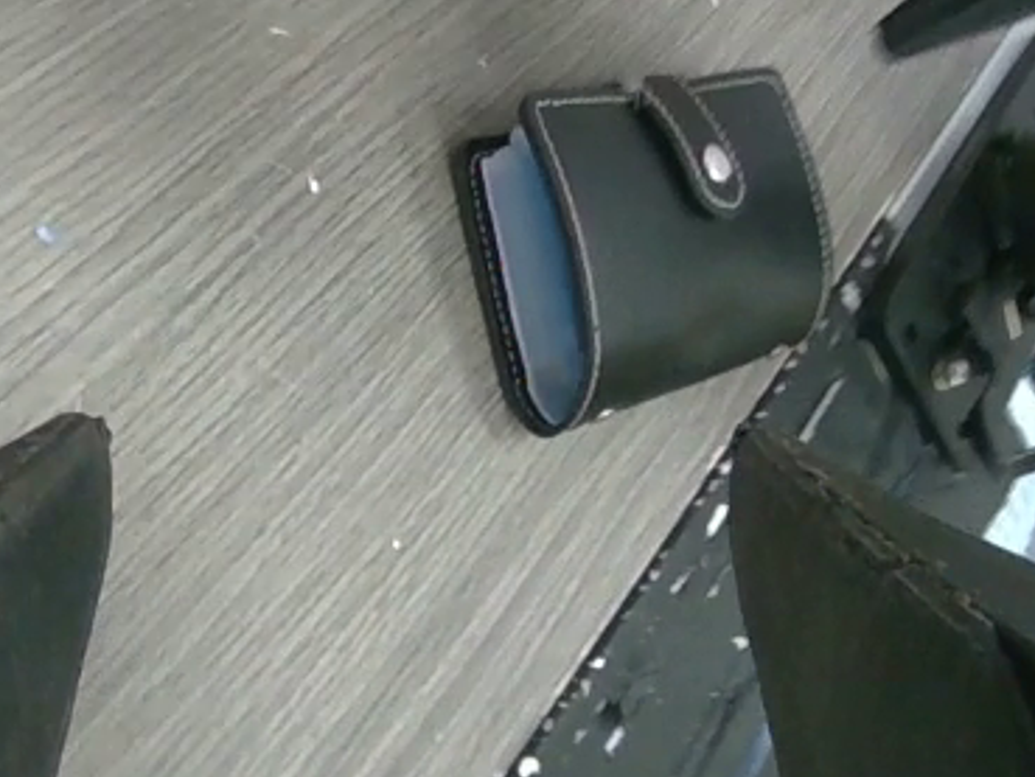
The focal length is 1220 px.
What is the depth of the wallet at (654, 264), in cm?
28.5
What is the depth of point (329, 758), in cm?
24.1
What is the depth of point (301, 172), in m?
0.255
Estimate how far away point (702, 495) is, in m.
0.322
